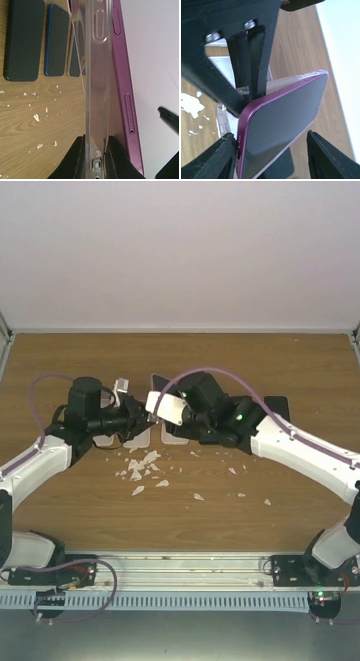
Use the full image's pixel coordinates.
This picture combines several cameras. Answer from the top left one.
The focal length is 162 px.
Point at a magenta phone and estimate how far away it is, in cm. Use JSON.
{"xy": [122, 70], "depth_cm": 8.5}
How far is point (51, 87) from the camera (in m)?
0.364
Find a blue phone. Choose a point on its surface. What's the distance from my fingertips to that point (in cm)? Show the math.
Where the fingertips would meet: at (96, 146), depth ≈ 9.5 cm
Blue phone: at (56, 38), depth ≈ 34.1 cm
Ahead = object depth - fingertip depth = 34.1 - 9.5 = 24.6 cm
Right of the fingertips ≈ -8.2 cm
Down from the fingertips ≈ -13.9 cm
Distance = √(ahead² + right² + down²) = √(24.6² + (-8.2)² + (-13.9)²) = 29.4 cm
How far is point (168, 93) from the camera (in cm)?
68.5
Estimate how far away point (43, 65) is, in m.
0.326
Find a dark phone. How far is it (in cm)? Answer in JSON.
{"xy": [23, 37], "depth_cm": 25.6}
